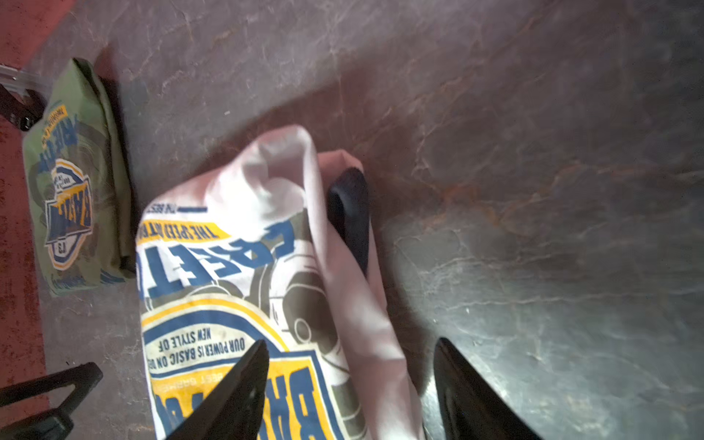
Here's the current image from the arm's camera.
In this photo, does the surface at [458, 229] lie less than 7.2 centimetres from the point the shot was taken from?
a) No
b) Yes
a
In this photo, does the surface at [377, 228] lie less than 30 centimetres from the point the shot was taken from?
a) Yes
b) No
a
In this photo, does the surface at [236, 113] lie less than 40 centimetres from the point the shot was taken from?
a) No
b) Yes
b
In this photo, does the surface at [354, 137] lie less than 7 centimetres from the point the shot was taken from?
a) Yes
b) No
b
In this photo, does the surface at [479, 315] lie less than 20 centimetres from the point the shot was taken from?
a) Yes
b) No
a
In this photo, does the surface at [242, 391] lie less than 4.6 centimetres from the point the shot was taken from?
a) No
b) Yes
a
The surface at [571, 64] is how far from the camera?
a) 10.4 centimetres
b) 6.4 centimetres
c) 16.8 centimetres
a
